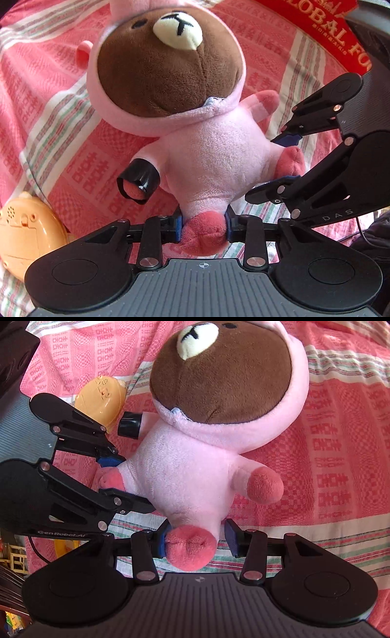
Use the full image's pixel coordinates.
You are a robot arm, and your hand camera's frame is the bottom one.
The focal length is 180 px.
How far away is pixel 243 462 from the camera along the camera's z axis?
130 millimetres

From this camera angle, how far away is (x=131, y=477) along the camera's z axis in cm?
16.0

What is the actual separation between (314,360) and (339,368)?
0.042 metres

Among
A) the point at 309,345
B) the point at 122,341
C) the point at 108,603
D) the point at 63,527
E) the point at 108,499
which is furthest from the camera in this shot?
the point at 122,341

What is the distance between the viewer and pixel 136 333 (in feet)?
1.199

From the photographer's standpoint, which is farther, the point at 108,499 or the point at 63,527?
the point at 108,499

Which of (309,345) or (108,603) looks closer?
(108,603)

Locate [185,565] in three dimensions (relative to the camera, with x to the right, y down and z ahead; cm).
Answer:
(-0.8, 5.0, 9.7)

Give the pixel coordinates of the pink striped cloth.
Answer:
(341, 443)

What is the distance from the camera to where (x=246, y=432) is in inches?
4.65

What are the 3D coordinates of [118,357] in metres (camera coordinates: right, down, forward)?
(-0.230, -0.338, 0.395)

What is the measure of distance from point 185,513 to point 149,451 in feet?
0.190

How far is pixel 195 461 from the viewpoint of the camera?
13.1cm

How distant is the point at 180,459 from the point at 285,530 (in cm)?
12.4

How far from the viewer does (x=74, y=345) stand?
302mm

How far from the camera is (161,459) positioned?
13.8cm

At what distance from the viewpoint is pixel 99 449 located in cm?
18.4

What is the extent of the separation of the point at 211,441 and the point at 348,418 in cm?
18.5
